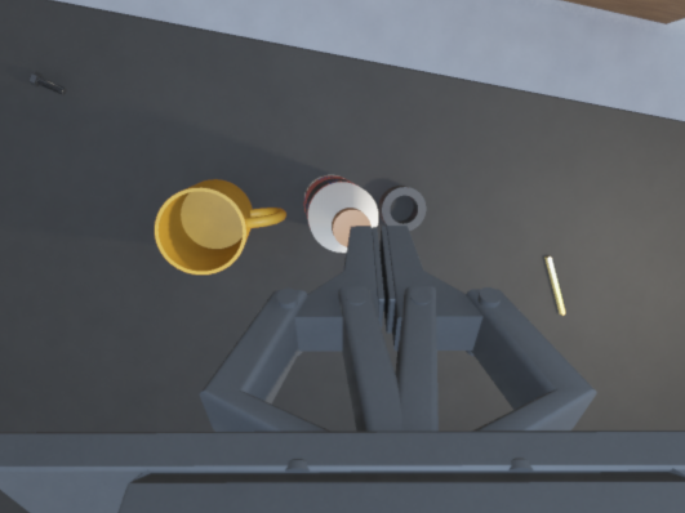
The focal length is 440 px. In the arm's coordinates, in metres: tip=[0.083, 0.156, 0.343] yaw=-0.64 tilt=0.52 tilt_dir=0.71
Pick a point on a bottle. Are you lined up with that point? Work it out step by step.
Bottle: pixel (333, 205)
Spot straight below the gripper: (307, 168)
Offset right in the picture: about 0.015 m
Offset up in the picture: about -0.023 m
Picture right, in the arm's axes = (cos(yaw), sin(yaw)) = (cos(-0.64), sin(-0.64)) = (0.802, -0.597)
Picture up, in the arm's axes = (-sin(yaw), cos(yaw)) = (0.597, 0.802)
Move = offset right * picture right + offset up * picture up = 0.015 * (0.802, -0.597) + (-0.023) * (0.597, 0.802) = (-0.002, -0.027) m
Goal = tip + move = (0.083, 0.156) + (-0.002, -0.027) = (0.081, 0.129) m
Distance to move = sqrt((-0.002)^2 + (-0.027)^2) = 0.027 m
Lined up (within 0.02 m)? 0.027 >= 0.02, so no
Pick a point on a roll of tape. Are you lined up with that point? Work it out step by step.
Roll of tape: pixel (417, 206)
Spot straight below the gripper: (307, 168)
Offset right in the picture: about 0.121 m
Offset up in the picture: about -0.043 m
Picture right, in the arm's axes = (cos(yaw), sin(yaw)) = (cos(-0.64), sin(-0.64)) = (0.802, -0.597)
Picture up, in the arm's axes = (-sin(yaw), cos(yaw)) = (0.597, 0.802)
Move = offset right * picture right + offset up * picture up = 0.121 * (0.802, -0.597) + (-0.043) * (0.597, 0.802) = (0.071, -0.107) m
Goal = tip + move = (0.083, 0.156) + (0.071, -0.107) = (0.154, 0.049) m
Distance to move = sqrt(0.071^2 + (-0.107)^2) = 0.128 m
Lined up (within 0.02 m)? 0.128 >= 0.02, so no
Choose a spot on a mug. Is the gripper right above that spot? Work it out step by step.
Mug: pixel (209, 226)
Spot straight below the gripper: (307, 168)
Offset right in the picture: about -0.107 m
Offset up in the picture: about -0.061 m
Picture right, in the arm's axes = (cos(yaw), sin(yaw)) = (cos(-0.64), sin(-0.64)) = (0.802, -0.597)
Picture up, in the arm's axes = (-sin(yaw), cos(yaw)) = (0.597, 0.802)
Move = offset right * picture right + offset up * picture up = -0.107 * (0.802, -0.597) + (-0.061) * (0.597, 0.802) = (-0.122, 0.015) m
Goal = tip + move = (0.083, 0.156) + (-0.122, 0.015) = (-0.039, 0.171) m
Distance to move = sqrt((-0.122)^2 + 0.015^2) = 0.123 m
Lined up (within 0.02 m)? 0.123 >= 0.02, so no
